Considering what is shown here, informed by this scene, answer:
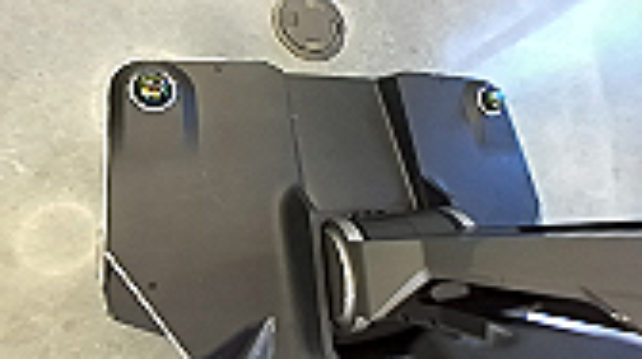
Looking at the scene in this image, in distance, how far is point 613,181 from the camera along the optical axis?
1193 mm

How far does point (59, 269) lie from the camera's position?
2.076 ft

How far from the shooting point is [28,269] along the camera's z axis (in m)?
0.618

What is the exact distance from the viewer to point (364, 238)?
0.364m

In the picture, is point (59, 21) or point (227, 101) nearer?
point (227, 101)

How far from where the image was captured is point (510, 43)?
1.090 meters

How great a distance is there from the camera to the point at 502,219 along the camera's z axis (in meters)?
0.553

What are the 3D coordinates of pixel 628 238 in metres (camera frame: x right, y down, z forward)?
(0.167, 0.033, 0.188)

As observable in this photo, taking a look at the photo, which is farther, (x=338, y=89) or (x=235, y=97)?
(x=338, y=89)

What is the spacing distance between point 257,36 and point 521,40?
0.848 meters

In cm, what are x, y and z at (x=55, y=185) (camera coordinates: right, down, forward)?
(-49.9, 1.2, 65.1)

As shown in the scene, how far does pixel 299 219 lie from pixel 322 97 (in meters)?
0.237

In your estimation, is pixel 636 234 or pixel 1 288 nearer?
pixel 636 234

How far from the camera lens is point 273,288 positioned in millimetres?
399

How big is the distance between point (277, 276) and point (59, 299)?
1.592 ft

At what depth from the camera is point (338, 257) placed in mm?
367

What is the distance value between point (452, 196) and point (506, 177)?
0.126 meters

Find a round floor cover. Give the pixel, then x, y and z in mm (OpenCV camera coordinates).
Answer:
[307,24], at (-34, -390, 876)
